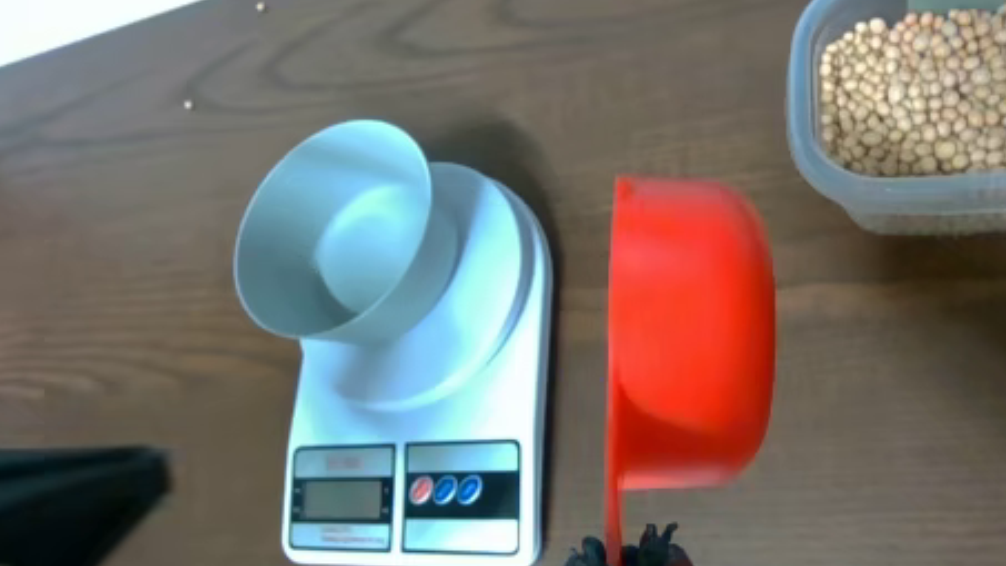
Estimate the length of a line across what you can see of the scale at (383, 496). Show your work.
Actual size ≈ 22.2 cm
Opposite edges: (383, 564), (399, 130)
Apparent size = sqrt((399 - 383)^2 + (564 - 130)^2) = 434 px
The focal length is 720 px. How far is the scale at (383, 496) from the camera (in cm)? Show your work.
Distance from the camera = focal length * actual size / apparent size = 720 * 22.2 / 434 = 36.8 cm
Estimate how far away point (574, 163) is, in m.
0.422
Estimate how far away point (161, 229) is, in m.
0.538
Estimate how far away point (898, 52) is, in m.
0.315
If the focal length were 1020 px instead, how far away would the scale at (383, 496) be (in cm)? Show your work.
Distance from the camera = focal length * actual size / apparent size = 1020 * 22.2 / 434 = 52.2 cm
